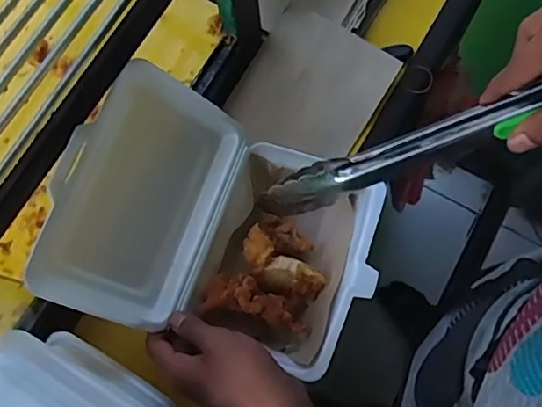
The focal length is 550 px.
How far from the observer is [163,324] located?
45.0 centimetres

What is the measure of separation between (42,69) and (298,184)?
286 millimetres

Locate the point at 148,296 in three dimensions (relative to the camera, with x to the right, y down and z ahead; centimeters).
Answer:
(-10.2, 7.7, 45.4)

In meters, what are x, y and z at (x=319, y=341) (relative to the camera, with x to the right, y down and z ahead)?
(0.039, 0.112, 0.446)

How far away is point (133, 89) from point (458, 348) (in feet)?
1.092

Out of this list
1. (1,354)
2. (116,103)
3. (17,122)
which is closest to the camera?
(1,354)

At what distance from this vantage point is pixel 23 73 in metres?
0.527

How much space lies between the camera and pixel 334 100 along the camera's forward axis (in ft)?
1.781

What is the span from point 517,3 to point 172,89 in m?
0.526

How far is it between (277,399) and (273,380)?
1.5 cm

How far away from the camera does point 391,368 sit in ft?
4.080

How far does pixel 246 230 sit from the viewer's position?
49.3 centimetres

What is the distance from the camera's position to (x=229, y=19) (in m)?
0.498

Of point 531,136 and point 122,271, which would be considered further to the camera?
point 122,271

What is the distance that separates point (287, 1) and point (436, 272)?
93.5 centimetres

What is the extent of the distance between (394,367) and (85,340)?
0.937 meters

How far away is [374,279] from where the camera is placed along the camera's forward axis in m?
0.455

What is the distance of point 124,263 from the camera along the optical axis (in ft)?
1.481

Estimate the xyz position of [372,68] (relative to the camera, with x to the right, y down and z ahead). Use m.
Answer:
(0.100, -0.132, 0.538)

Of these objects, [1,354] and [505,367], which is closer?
[505,367]

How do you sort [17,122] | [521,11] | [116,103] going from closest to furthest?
[116,103]
[17,122]
[521,11]

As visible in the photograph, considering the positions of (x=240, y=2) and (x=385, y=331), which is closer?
(x=240, y=2)

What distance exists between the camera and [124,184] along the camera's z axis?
18.02 inches
